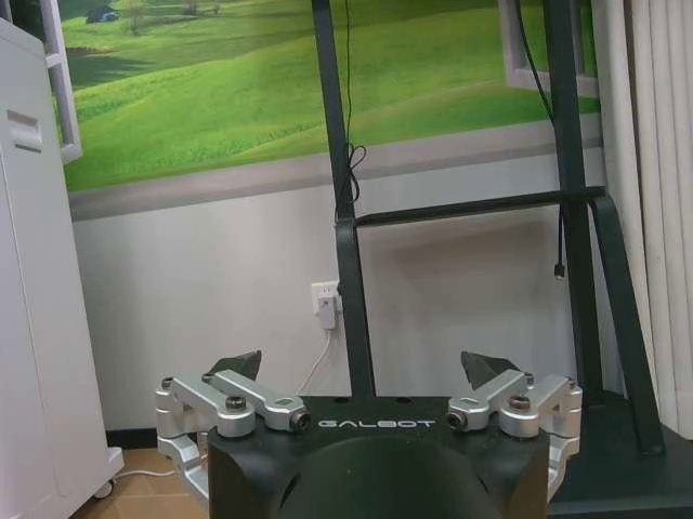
Seen from the camera, point 113,201 lies at a depth of one hundred nineteen centimetres.
Seen from the camera, point 64,491 lies at a depth of eighty-four centimetres.
Seen from the camera, point 605,466 lies at a depth of seventy-six centimetres.
Seen from the camera, point 552,132 lies at a depth of one hundred five centimetres.
Seen from the camera, point 70,40 lies at a depth of one hundred seventeen centimetres.
